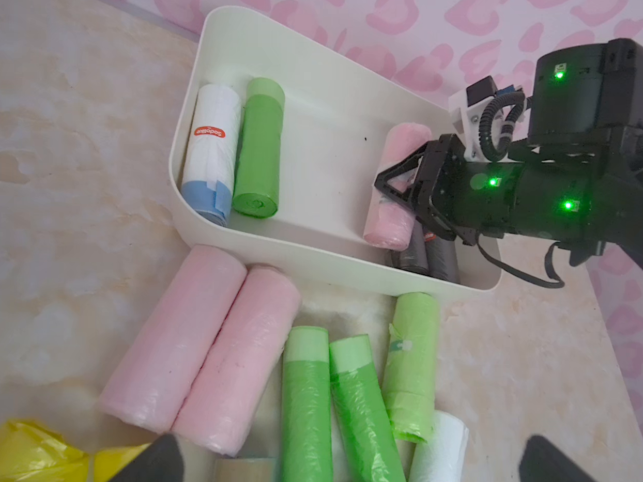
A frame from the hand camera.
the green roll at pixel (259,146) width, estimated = 4 cm
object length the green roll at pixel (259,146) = 15 cm
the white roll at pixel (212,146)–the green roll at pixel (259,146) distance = 5 cm
